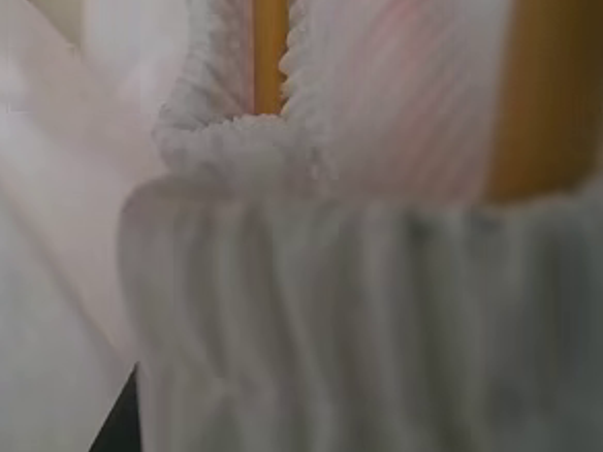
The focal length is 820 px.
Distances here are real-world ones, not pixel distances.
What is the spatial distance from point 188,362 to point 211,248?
0.01m

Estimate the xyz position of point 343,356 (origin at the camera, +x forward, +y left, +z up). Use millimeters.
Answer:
(70, -3, -11)

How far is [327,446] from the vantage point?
0.07m

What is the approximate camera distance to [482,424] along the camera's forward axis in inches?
2.77

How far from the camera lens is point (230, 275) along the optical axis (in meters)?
0.07

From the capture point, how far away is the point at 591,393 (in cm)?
9.5

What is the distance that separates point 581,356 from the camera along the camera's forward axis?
9.7cm

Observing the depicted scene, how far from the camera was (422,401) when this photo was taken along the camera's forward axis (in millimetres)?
68

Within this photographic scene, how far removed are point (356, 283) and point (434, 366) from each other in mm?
10

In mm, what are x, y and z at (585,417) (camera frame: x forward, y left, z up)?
(88, -29, -20)

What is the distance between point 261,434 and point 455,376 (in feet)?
0.06

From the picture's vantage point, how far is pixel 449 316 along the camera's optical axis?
0.08 metres

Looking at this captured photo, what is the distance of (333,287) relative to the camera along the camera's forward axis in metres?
0.07

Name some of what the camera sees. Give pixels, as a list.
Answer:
- ribbed band [370,397]
